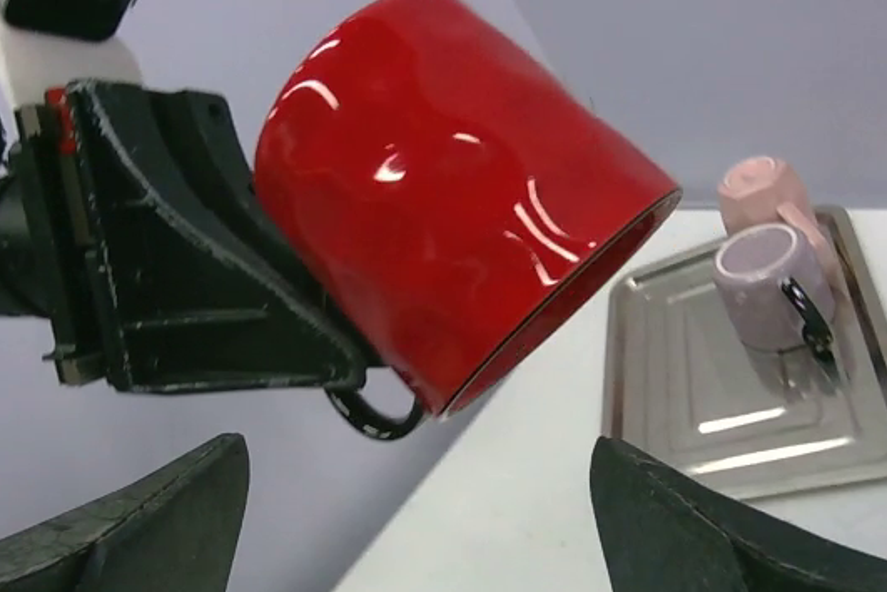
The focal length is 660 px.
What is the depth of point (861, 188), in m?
0.67
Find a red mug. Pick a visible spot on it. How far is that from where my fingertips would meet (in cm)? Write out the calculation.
Where the fingertips would meet: at (419, 452), depth ≈ 14.9 cm
Red mug: at (460, 204), depth ≈ 14.2 cm
Ahead = object depth - fingertip depth = 14.2 - 14.9 = -0.7 cm
Right of the fingertips ≈ 0.9 cm
Down from the fingertips ≈ -5.4 cm
Total distance = sqrt(ahead^2 + right^2 + down^2) = sqrt((-0.7)^2 + 0.9^2 + (-5.4)^2) = 5.5 cm
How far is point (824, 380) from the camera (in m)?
0.56
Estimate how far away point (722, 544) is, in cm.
8.6
